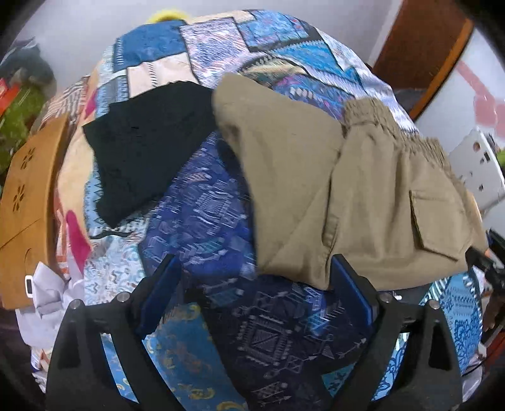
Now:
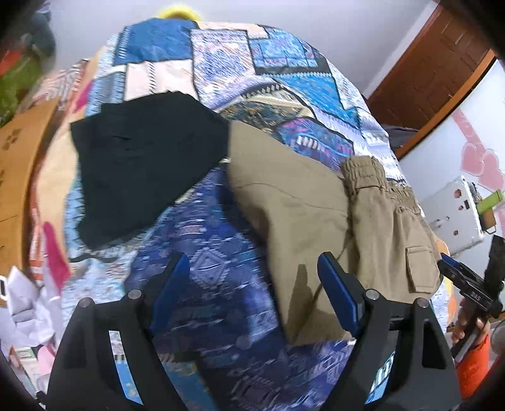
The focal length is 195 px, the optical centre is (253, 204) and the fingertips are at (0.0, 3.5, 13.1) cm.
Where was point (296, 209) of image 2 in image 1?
[284, 145]
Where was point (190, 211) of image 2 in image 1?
[196, 163]
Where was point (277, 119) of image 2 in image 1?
[271, 81]
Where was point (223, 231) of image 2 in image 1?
[226, 175]
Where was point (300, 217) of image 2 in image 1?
[288, 152]
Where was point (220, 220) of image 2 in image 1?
[222, 167]
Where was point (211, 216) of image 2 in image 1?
[215, 164]
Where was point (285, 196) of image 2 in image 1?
[272, 133]
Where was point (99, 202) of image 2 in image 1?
[115, 184]
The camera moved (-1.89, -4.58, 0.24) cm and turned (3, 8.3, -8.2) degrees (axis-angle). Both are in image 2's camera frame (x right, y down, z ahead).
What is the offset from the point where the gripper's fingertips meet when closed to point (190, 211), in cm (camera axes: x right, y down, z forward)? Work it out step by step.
Same point in image 1: (196, 163)
Lens distortion: small
Without the rotation = (196, 163) rotated by (-3, -8.3, 8.2) degrees = (171, 162)
Shift in y = 162 - 211 = -49 px
Pixels from centre = 162 - 204 = -42 px
Depth = (focal length * move down - pixels from centre * move ahead) / shift = (195 * (-4.58) - (-42) * 0.24) / (-49) = (-893.1 - (-10.08)) / (-49) = -883.02 / (-49) = 18.0 cm
Right of the camera ~ -6.1 cm
Down from the camera ~ 0.7 cm
Offset = (right, down, depth) - fingertips = (-6.1, 0.7, 18.0) - (0.0, 3.5, 13.1) = (-6.1, -2.8, 4.9) cm
Between the fingers? no
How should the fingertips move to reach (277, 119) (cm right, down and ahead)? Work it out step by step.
Same point in image 1: (271, 81)
Lens distortion: too large to triangulate
Depth by eye ~ 25.3 cm
Right of the camera ~ 3.4 cm
Down from the camera ~ -11.8 cm
Offset = (right, down, depth) - fingertips = (3.4, -11.8, 25.3) - (0.0, 3.5, 13.1) = (3.4, -15.3, 12.2) cm
Between the fingers? no
